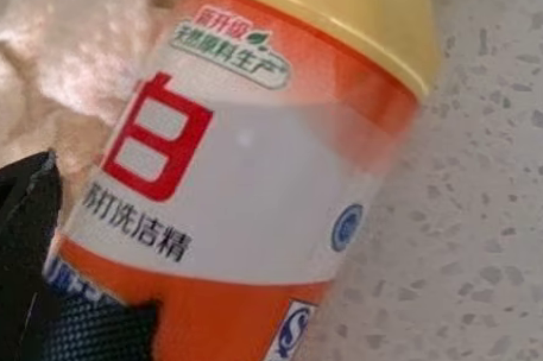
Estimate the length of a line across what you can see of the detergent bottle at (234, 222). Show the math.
Physical size ≈ 5.0 cm
Endpoints: (101, 157), (336, 273)
Size in pixels = sqrt((336 - 101)^2 + (273 - 157)^2) = 262 px
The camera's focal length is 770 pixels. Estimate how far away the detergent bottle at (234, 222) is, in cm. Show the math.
Distance = focal length * physical size / size in pixels = 770 * 5.0 / 262 = 14.7 cm
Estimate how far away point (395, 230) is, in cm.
19.4
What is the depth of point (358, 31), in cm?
13.9
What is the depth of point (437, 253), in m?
0.193
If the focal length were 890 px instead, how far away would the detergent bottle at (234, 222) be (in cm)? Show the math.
Distance = focal length * physical size / size in pixels = 890 * 5.0 / 262 = 17.0 cm
